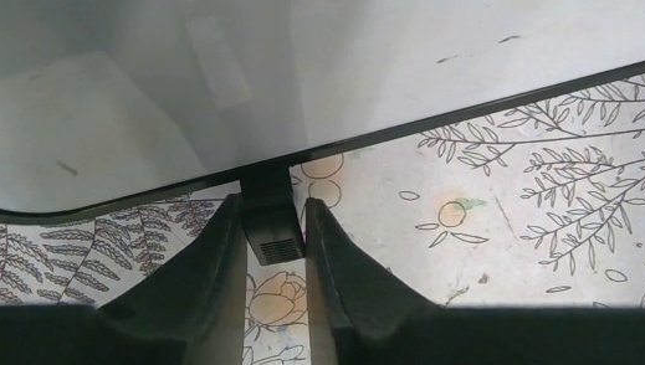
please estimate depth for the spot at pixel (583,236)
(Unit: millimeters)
I'd estimate 171mm.
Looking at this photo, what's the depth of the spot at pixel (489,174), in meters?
0.164m, roughly.
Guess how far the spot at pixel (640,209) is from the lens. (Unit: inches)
The camera is 6.8in from the spot at pixel (640,209).
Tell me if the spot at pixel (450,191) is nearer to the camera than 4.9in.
no
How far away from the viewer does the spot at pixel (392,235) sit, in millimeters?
Estimated at 163mm.
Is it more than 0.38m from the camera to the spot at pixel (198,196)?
no
